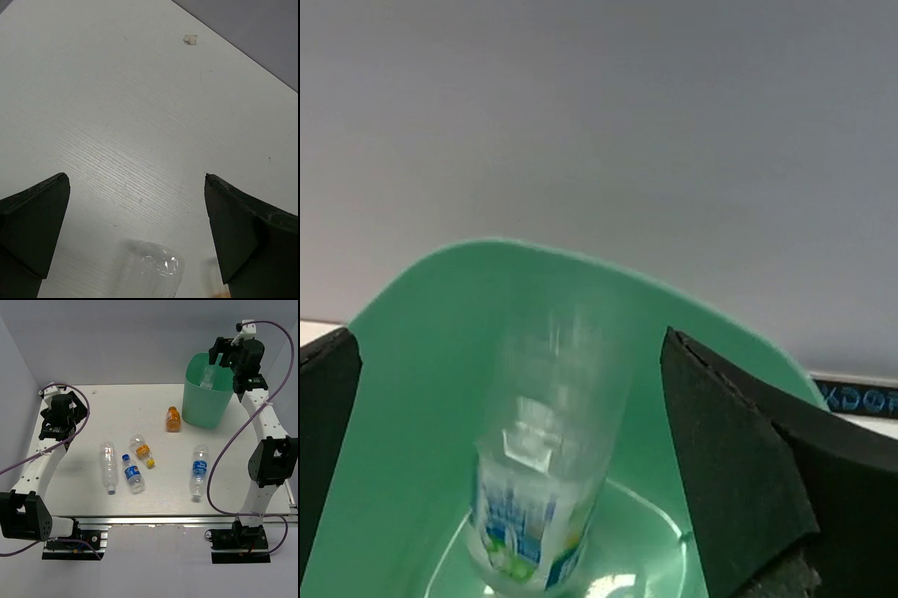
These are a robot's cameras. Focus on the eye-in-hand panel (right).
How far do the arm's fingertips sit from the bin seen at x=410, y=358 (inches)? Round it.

The bin seen at x=410, y=358 sits 6 inches from the gripper's fingertips.

